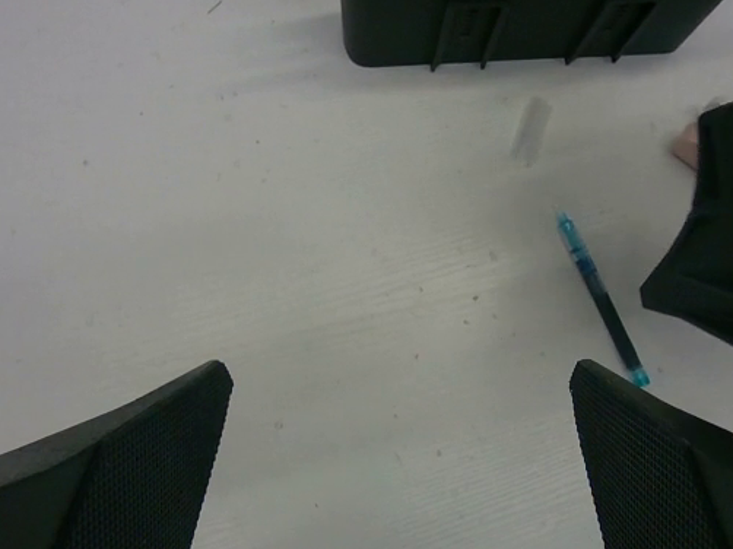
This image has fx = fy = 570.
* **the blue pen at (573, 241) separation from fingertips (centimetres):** 23.7
